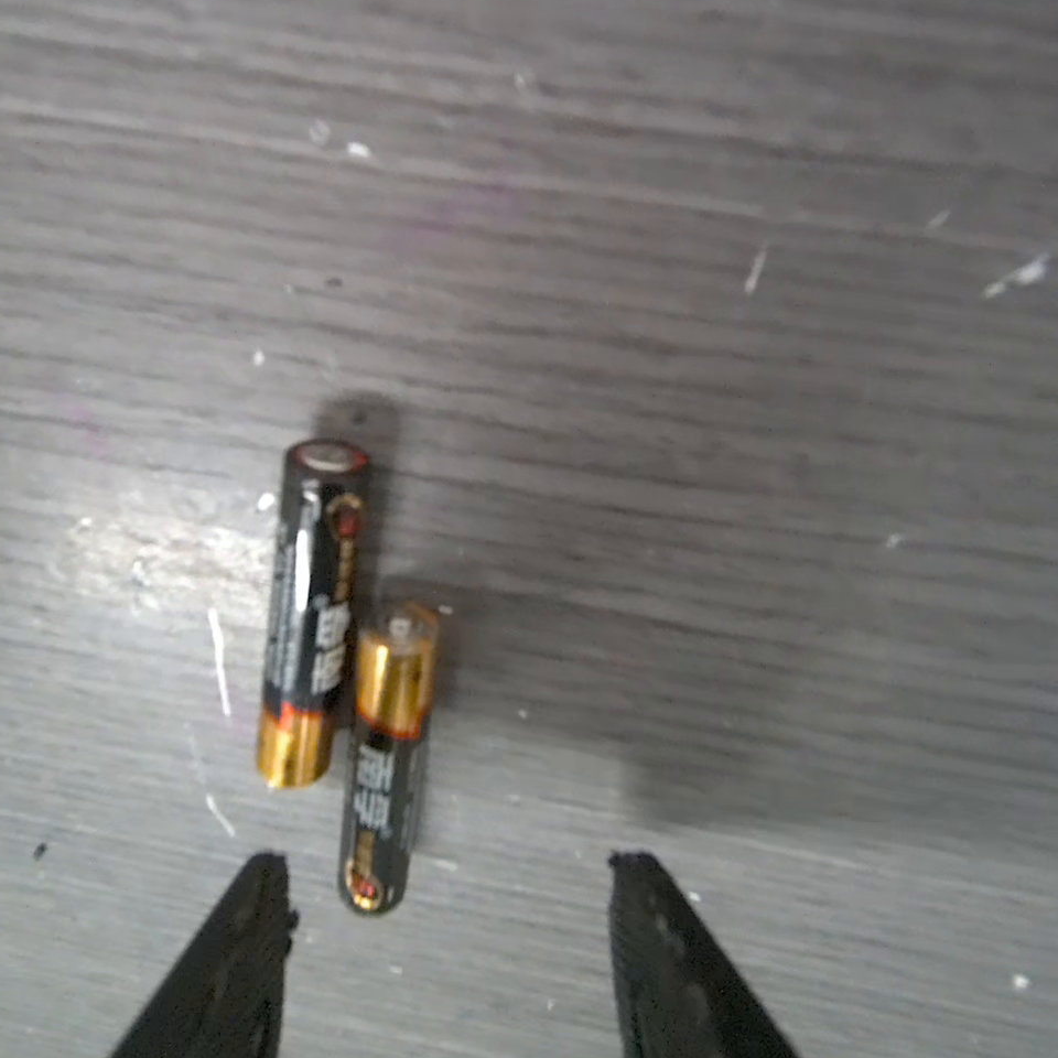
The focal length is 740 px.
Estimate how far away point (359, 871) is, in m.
0.101
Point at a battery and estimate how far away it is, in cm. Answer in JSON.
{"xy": [322, 466], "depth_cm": 8.3}
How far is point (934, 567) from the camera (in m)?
0.087
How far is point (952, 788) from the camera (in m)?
0.097
